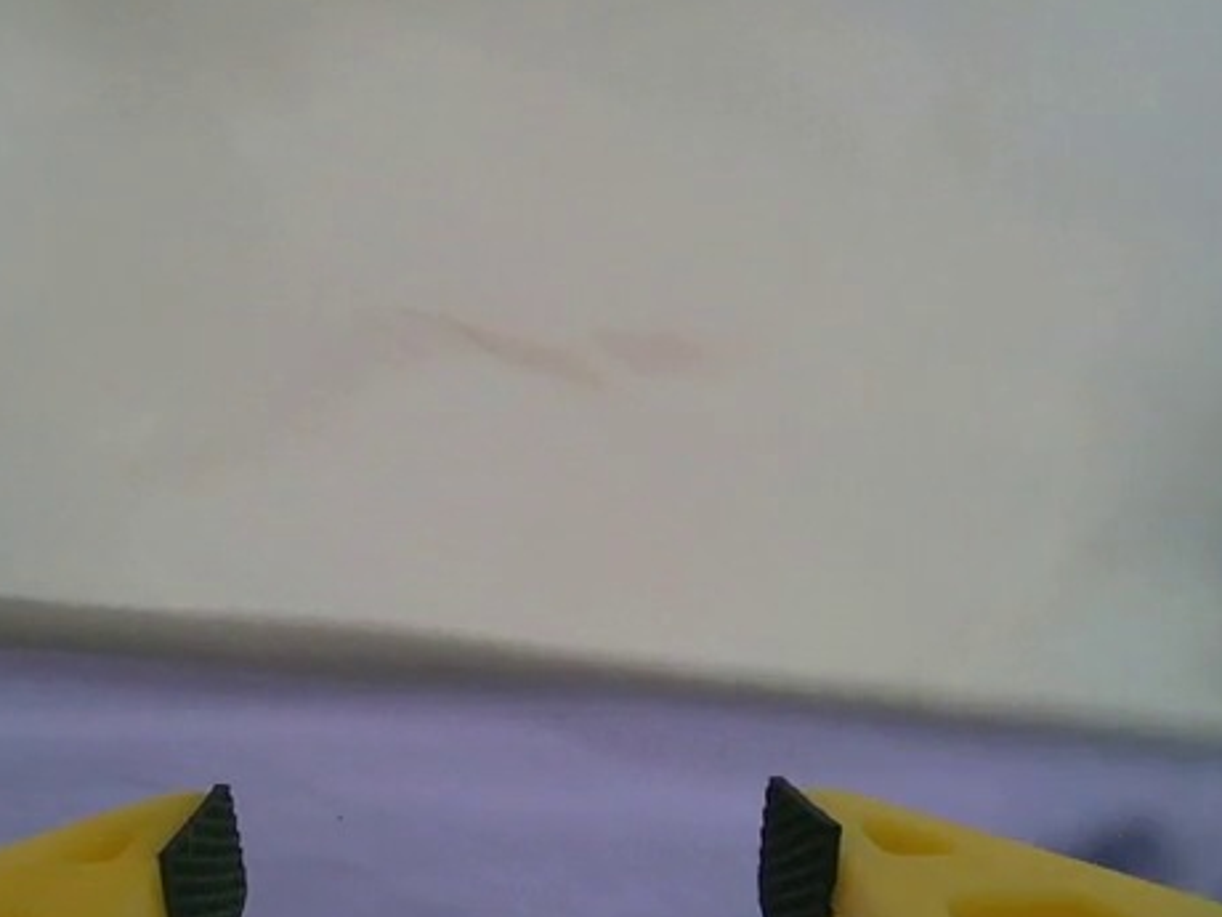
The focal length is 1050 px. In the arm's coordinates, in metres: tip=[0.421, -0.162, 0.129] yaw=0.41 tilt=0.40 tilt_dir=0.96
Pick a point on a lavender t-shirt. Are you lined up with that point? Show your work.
Lavender t-shirt: pixel (429, 748)
Where the gripper would land: (299, 510)
Offset right in the image ≈ 0.023 m
Offset up in the image ≈ -0.055 m
Image right, in the arm's axes = (cos(yaw), sin(yaw)) = (cos(0.41), sin(0.41)) = (0.917, 0.399)
Image up, in the arm's axes = (-sin(yaw), cos(yaw)) = (-0.399, 0.917)
Move = offset right · image right + offset up · image up = 0.023 · (0.917, 0.399) + (-0.055) · (-0.399, 0.917) = (0.043, -0.041) m
New position = tip + move = (0.421, -0.162) + (0.043, -0.041) = (0.464, -0.203) m
Length of the move = √(0.043² + (-0.041)²) = 0.059 m
Lined up (within 0.02 m)? 0.059 ≥ 0.02, so no
